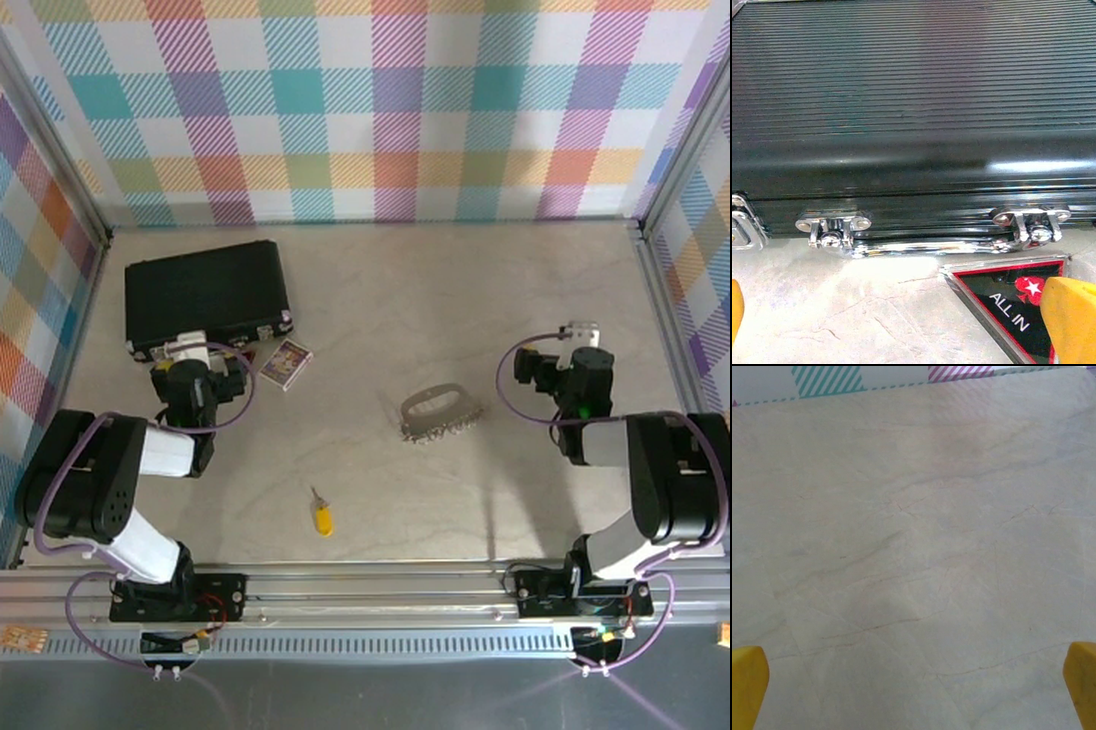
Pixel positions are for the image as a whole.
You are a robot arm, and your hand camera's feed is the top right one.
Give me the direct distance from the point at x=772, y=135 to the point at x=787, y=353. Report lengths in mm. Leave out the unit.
100
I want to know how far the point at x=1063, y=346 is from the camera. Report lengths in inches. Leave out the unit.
3.5
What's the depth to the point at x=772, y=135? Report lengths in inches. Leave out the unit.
5.0
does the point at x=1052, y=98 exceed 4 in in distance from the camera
Yes
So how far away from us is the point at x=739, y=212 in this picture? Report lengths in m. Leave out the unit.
0.126
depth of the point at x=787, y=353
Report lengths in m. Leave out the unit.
0.132
